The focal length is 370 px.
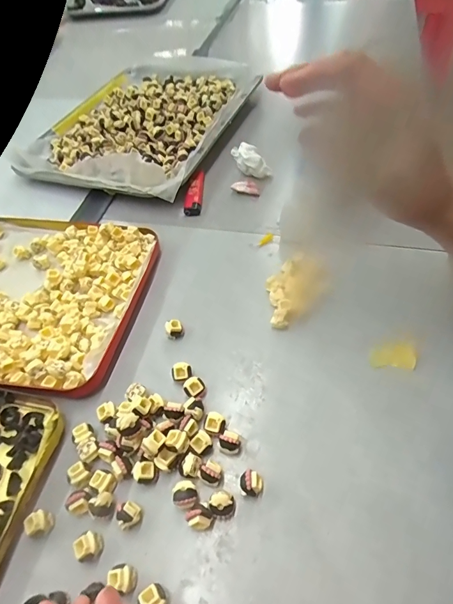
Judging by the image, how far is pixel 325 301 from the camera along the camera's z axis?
0.34m

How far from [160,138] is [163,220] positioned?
15.4 centimetres

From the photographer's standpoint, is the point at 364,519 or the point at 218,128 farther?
the point at 218,128

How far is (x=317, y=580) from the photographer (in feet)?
0.73

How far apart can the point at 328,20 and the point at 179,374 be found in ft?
7.46

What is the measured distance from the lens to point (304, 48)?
238.6 cm

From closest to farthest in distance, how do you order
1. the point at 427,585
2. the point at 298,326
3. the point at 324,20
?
the point at 427,585
the point at 298,326
the point at 324,20

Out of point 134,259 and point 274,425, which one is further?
point 134,259

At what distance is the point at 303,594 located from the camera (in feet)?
0.72

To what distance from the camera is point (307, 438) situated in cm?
27.6

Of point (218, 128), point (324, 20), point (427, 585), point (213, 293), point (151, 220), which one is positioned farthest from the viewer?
point (324, 20)

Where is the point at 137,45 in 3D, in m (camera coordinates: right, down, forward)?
(-0.248, -0.718, 1.080)

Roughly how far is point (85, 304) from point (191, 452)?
0.586ft

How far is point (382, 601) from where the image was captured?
0.22m

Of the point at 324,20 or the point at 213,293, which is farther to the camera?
the point at 324,20

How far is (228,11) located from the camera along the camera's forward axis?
0.89 metres

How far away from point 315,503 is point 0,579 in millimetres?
207

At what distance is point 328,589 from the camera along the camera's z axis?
22.2 cm

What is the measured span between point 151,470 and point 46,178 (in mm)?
414

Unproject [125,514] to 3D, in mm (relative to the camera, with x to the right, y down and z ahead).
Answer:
(-66, 140, 242)

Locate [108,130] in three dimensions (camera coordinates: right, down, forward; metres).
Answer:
(-0.173, -0.253, 0.564)

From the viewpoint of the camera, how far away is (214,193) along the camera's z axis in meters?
0.47

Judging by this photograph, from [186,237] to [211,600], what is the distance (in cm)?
33.0
